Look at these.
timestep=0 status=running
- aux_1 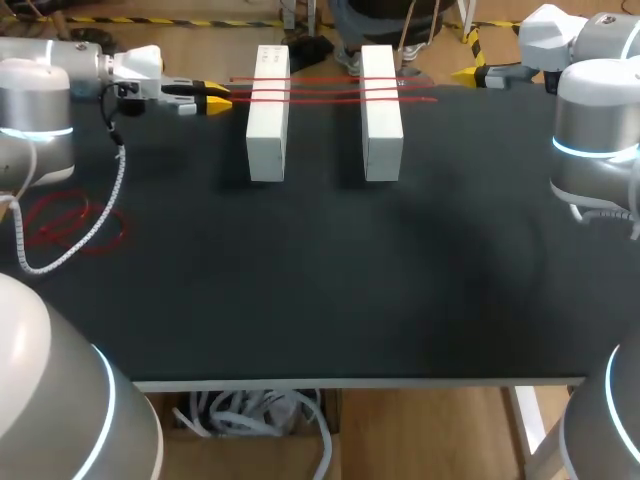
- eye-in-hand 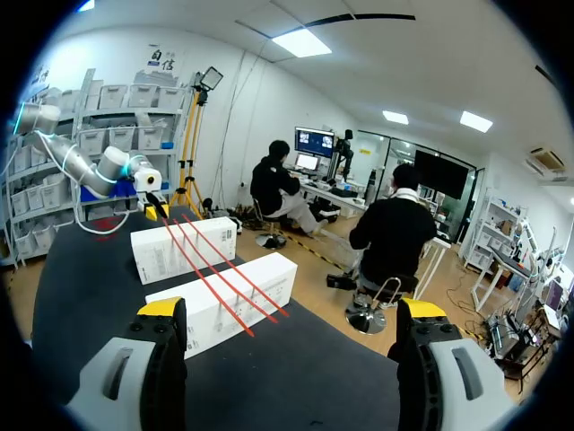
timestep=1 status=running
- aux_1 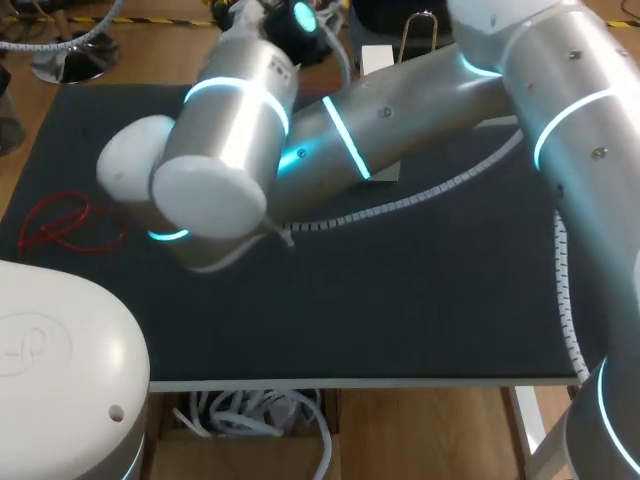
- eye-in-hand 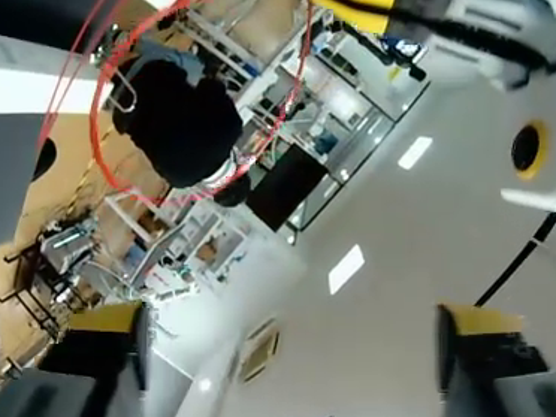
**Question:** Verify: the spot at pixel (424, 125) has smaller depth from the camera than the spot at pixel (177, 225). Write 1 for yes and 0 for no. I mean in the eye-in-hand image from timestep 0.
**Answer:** 0

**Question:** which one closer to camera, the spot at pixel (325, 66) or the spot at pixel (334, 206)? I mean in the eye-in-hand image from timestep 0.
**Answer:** The spot at pixel (325, 66) is the nearer one.

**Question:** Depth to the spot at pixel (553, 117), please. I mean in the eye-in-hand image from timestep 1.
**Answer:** Roughly 9 centimetres from the viewpoint.

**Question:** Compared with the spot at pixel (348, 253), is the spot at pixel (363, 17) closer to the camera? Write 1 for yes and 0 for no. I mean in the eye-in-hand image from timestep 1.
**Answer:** 1

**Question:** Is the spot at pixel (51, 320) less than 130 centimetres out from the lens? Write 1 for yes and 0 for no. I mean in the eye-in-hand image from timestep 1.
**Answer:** 0

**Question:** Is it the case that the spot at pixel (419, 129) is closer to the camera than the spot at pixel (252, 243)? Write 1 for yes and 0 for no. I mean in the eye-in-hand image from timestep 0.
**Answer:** 0

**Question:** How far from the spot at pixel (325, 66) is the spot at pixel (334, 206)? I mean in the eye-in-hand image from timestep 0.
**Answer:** It's about 257 centimetres.

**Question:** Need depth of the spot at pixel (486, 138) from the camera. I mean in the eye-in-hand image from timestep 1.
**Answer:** Close to 278 centimetres.

